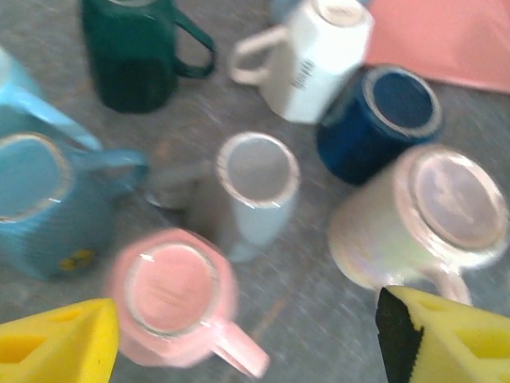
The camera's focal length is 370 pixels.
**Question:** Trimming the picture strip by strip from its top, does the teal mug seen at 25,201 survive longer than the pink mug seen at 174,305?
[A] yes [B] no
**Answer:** [B] no

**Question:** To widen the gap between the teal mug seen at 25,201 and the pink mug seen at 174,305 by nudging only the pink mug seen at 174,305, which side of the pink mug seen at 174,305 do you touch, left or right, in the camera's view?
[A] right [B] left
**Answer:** [B] left

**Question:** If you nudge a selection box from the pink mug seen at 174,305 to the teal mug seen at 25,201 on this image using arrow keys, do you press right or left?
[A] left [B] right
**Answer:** [A] left

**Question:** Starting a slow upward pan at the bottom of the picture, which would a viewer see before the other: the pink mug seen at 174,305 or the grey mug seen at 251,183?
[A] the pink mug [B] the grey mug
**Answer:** [A] the pink mug

